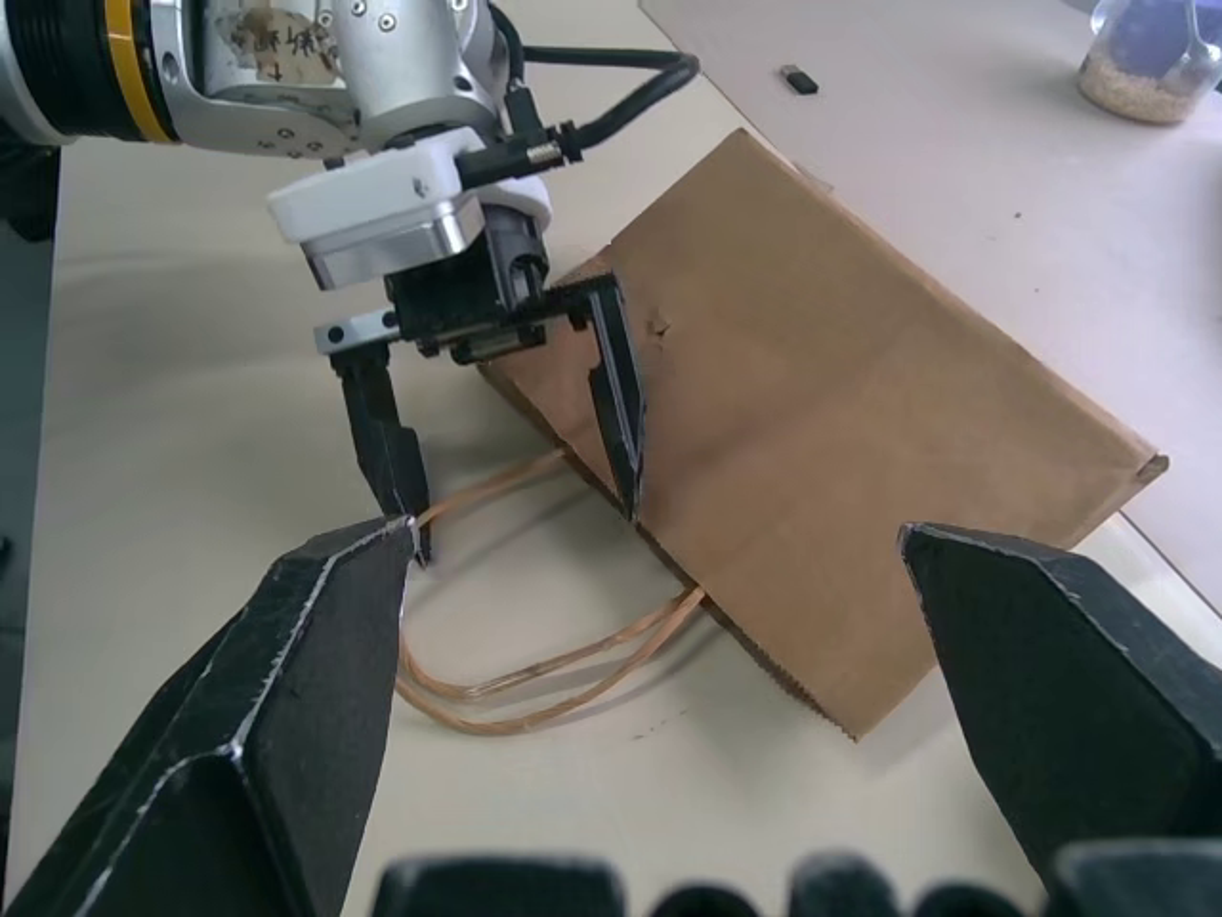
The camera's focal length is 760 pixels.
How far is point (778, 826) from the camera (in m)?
0.21
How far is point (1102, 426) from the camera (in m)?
0.24
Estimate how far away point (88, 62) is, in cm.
24.2
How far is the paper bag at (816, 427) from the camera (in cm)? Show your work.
True size ≈ 13.6 cm
Edge pixels: (679, 565), (950, 293)
Size in pixels = √((950 − 679)² + (565 − 293)²) = 384 px
Distance from the camera = focal length × true size / size in pixels = 760 × 13.6 / 384 = 26.9 cm
